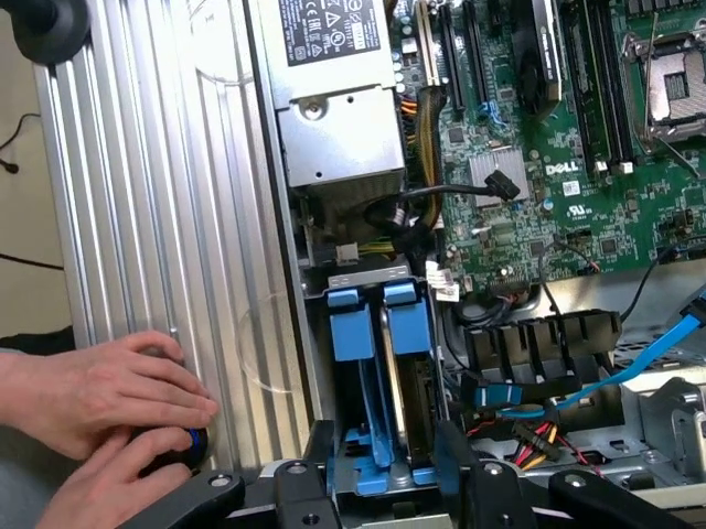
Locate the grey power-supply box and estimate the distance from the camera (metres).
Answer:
[332, 44], 0.228 metres

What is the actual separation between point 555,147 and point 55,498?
485mm

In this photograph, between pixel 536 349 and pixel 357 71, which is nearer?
pixel 357 71

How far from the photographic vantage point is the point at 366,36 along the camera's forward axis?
22.7 centimetres

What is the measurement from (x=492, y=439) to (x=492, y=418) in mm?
14

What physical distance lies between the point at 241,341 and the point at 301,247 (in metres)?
0.188

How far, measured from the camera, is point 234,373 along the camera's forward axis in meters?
0.409

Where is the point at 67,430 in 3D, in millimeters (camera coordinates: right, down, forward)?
(-231, 131, 348)

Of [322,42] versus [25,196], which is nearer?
[322,42]

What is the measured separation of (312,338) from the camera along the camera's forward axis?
0.772ft

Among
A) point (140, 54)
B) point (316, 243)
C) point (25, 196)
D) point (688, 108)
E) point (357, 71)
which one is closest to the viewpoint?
point (357, 71)

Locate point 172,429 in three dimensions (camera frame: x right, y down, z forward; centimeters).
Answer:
(-14.9, 13.2, 35.7)

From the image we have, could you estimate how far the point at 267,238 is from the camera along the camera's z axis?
40.7 centimetres

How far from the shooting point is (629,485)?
22.5cm

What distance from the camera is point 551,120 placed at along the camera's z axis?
36.4 centimetres

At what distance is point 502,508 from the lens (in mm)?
81

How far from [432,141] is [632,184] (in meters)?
0.193

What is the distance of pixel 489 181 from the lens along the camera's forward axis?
0.310m
